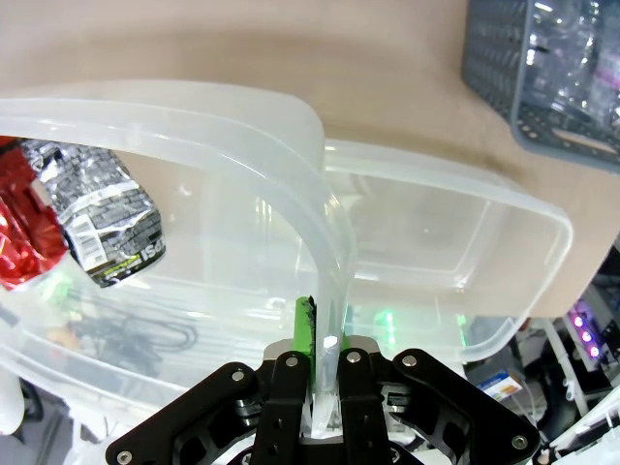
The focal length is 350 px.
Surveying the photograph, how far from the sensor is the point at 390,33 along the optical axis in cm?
25.9

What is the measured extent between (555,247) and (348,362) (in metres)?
0.279

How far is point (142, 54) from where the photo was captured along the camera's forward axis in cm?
27.1

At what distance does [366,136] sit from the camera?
318 millimetres

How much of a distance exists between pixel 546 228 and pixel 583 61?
181 millimetres

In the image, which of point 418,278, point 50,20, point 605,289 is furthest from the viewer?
point 605,289

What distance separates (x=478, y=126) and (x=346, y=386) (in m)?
0.299

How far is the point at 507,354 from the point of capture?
142.0 centimetres

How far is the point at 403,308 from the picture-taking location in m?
0.433

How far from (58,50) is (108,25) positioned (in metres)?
0.070

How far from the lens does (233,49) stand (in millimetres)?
272

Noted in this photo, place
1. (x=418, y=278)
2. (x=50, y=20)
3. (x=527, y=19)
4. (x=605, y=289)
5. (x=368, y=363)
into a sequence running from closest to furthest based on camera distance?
1. (x=368, y=363)
2. (x=527, y=19)
3. (x=50, y=20)
4. (x=418, y=278)
5. (x=605, y=289)

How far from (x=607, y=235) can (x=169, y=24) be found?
59.0 centimetres

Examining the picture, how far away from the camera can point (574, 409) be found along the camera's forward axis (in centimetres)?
114.1

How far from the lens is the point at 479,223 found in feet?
1.217

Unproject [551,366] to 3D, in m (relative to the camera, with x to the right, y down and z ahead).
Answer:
(1.623, 0.854, 1.865)

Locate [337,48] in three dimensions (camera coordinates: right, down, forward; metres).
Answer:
(0.023, -0.163, 0.271)

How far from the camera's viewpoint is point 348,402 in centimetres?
9.0

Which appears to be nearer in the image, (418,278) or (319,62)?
(319,62)

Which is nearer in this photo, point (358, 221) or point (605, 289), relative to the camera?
point (358, 221)

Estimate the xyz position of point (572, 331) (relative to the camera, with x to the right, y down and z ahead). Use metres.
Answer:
(1.516, 0.533, 1.589)

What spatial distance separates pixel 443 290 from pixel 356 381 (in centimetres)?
37.1

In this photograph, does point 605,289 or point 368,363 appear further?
point 605,289
